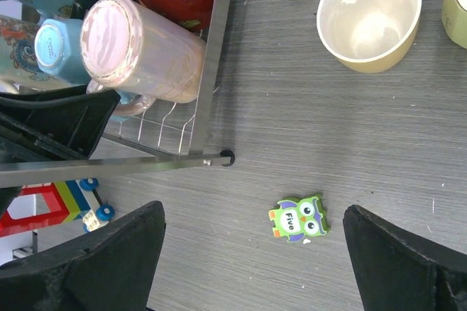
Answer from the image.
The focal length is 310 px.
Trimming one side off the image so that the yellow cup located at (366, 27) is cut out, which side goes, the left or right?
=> right
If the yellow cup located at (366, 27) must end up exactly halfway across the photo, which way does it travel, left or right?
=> left
